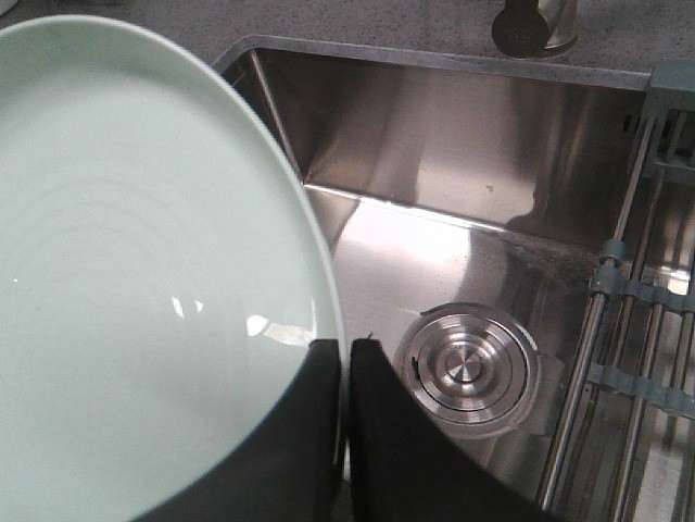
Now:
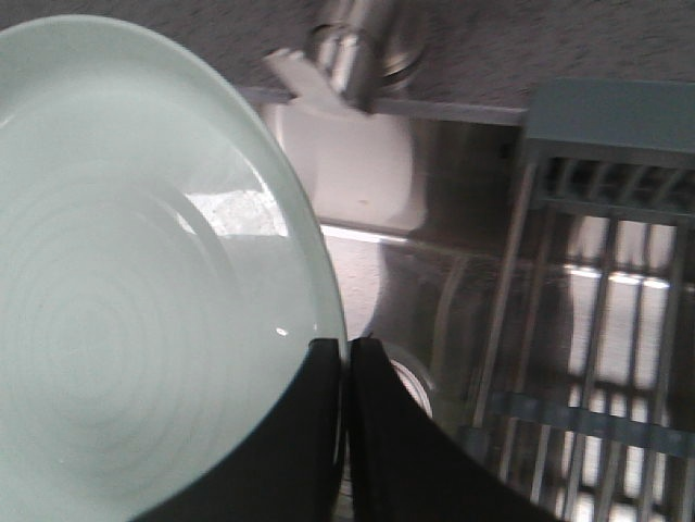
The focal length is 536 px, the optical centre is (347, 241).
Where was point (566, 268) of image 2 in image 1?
[662, 269]
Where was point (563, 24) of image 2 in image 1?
[679, 36]
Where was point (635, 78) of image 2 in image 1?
out of view
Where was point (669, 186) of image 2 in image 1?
out of view
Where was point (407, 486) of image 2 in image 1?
on the gripper
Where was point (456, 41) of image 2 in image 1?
[599, 42]
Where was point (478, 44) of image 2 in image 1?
[616, 44]
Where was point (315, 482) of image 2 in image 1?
on the gripper
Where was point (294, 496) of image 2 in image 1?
on the gripper
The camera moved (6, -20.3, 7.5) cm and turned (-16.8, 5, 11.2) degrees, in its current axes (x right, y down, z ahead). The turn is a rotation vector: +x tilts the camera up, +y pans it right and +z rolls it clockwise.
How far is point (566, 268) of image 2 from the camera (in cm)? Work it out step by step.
Same point in image 1: (662, 269)
Lens distortion: small
With the camera's turn undone = (662, 269) rotated by (16.8, -5, -11.2) degrees = (598, 54)
Shift in y = 54 - 268 = -214 px
Pixels from centre = 54 - 241 = -187 px
Depth = (focal length × move down - pixels from centre × move ahead) / shift = (536 × (-20.3) - (-187) × 7.5) / (-214) = (-10880.8 - (-1402.5)) / (-214) = -9478.3 / (-214) = 44.3 cm
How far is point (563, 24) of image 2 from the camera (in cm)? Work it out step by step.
Same point in image 1: (679, 36)
Lens distortion: small
With the camera's turn undone = (679, 36) rotated by (16.8, -5, -11.2) degrees = (606, -226)
Shift in y = -226 - 24 = -250 px
Pixels from centre = -226 - 241 = -467 px
Depth = (focal length × move down - pixels from centre × move ahead) / shift = (536 × (-20.3) - (-467) × 7.5) / (-250) = (-10880.8 - (-3502.5)) / (-250) = -7378.3 / (-250) = 29.5 cm
